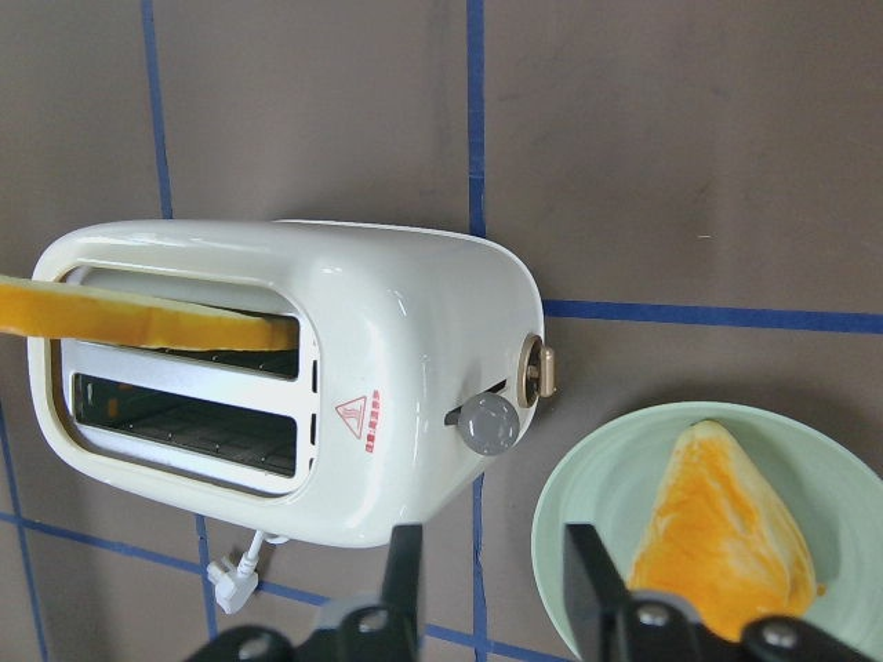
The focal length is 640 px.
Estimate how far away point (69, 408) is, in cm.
31.2
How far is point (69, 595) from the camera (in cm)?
62.4
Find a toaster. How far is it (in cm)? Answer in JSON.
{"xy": [335, 440], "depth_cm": 24.7}
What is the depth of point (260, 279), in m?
0.248
